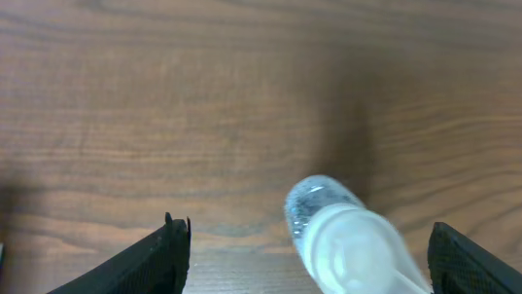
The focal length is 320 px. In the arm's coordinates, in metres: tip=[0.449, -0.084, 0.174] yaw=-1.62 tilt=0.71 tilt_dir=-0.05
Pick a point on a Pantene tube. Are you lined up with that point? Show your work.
Pantene tube: at (357, 260)
Where the gripper would land, going straight down: (307, 237)
Error right in the picture ~ 0.021 m
Error up in the picture ~ -0.009 m
Picture right, in the arm's axes = (cos(yaw), sin(yaw)) = (cos(-1.62), sin(-1.62)) = (-0.049, -0.999)
Picture up, in the arm's axes = (-sin(yaw), cos(yaw)) = (0.999, -0.049)
Move = error right * picture right + error up * picture up = 0.021 * (-0.049, -0.999) + (-0.009) * (0.999, -0.049) = (-0.010, -0.021) m
Target = tip + move = (0.449, -0.084) + (-0.010, -0.021) = (0.439, -0.105) m
Length of the move = sqrt((-0.010)**2 + (-0.021)**2) = 0.023 m
Lined up (within 0.02 m)? 0.023 >= 0.02, so no
